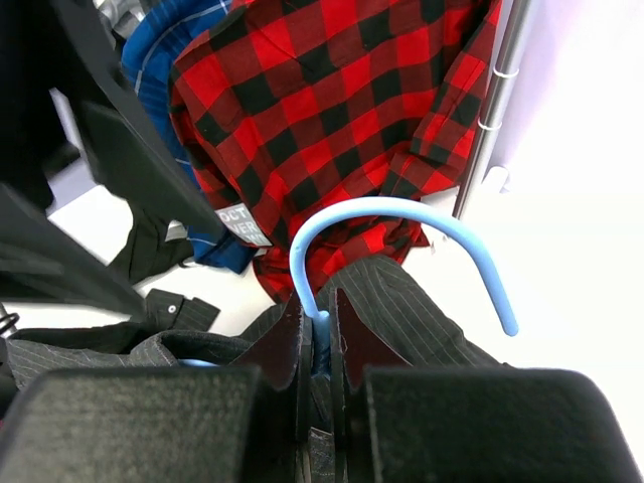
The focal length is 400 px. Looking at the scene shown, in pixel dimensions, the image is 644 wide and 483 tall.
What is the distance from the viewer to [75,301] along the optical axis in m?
0.16

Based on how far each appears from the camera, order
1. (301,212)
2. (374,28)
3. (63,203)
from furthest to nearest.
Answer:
(63,203), (301,212), (374,28)

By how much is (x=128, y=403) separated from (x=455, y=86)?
558 millimetres

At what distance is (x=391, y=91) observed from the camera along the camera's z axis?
0.51 meters

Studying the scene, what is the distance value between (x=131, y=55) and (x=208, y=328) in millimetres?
361

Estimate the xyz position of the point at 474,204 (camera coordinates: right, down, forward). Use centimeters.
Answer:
(24.4, -6.7, 64.5)

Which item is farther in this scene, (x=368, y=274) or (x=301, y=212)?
(x=301, y=212)

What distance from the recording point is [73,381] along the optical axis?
0.110 ft

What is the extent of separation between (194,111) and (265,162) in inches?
4.29

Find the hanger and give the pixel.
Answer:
(404,207)

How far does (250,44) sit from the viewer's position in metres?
0.38

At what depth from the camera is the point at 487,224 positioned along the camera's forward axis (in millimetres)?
649

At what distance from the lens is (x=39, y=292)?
0.16 meters

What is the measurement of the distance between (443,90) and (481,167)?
13.1 cm

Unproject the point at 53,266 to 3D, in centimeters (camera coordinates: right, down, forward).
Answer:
(-10.3, 0.8, 14.7)

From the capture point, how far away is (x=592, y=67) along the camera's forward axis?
18.82 inches

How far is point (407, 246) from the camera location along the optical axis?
60.2cm
